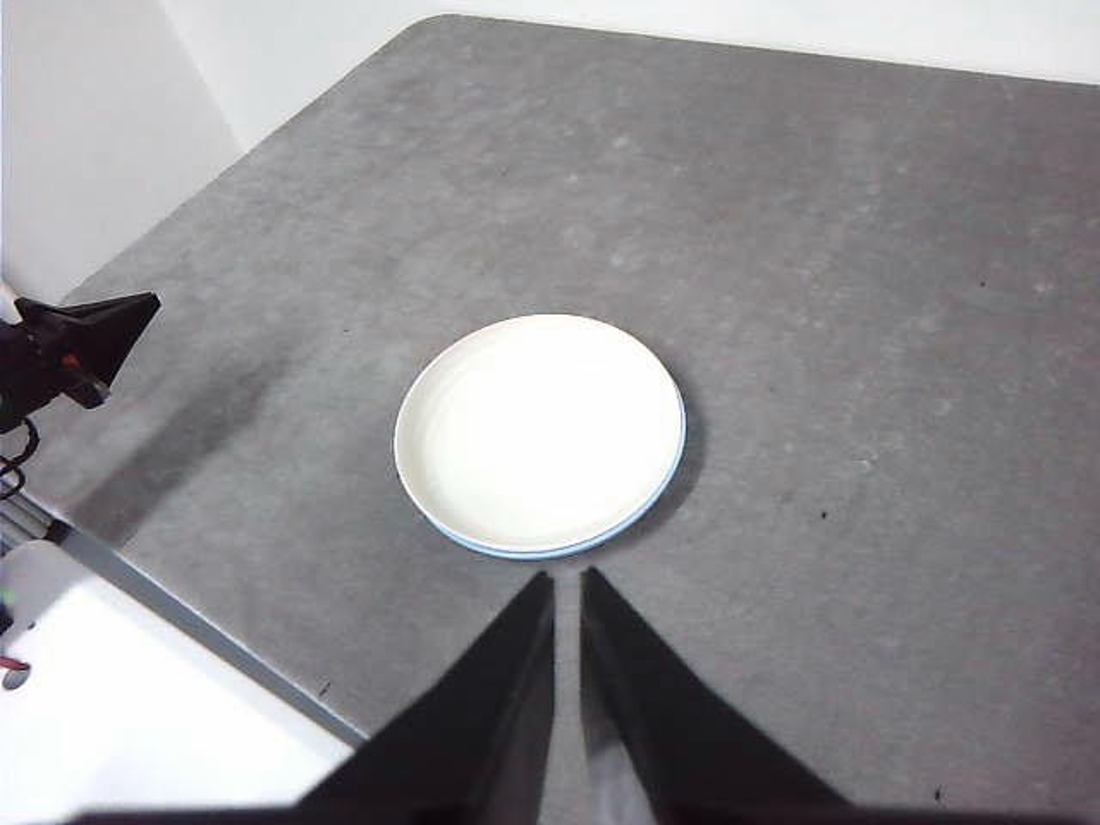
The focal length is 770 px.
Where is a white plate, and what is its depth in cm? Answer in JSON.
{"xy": [540, 430], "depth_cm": 56.6}
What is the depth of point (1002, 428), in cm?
50.2
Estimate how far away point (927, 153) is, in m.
0.68
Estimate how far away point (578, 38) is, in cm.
92.2
